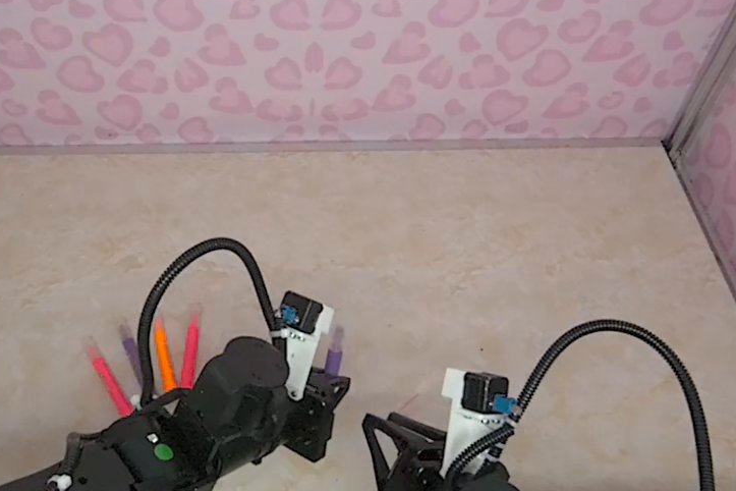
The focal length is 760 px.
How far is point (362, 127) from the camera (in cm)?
124.2
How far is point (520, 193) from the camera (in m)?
1.182
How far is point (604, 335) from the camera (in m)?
0.636
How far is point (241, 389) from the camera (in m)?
0.585
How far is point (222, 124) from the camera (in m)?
1.235
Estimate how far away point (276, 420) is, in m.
0.678
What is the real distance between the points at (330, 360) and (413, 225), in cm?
41.4
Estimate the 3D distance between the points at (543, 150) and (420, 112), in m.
0.212
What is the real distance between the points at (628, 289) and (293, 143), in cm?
55.0
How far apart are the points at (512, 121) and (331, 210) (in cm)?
33.9
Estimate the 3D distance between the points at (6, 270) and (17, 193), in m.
0.156
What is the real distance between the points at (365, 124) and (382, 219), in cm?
18.0
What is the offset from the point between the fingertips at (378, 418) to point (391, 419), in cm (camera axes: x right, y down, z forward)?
1.4, 0.2, 0.5
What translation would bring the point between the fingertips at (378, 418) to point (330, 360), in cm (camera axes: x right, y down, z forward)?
-4.4, -5.0, 3.1
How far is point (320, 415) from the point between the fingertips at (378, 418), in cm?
8.0
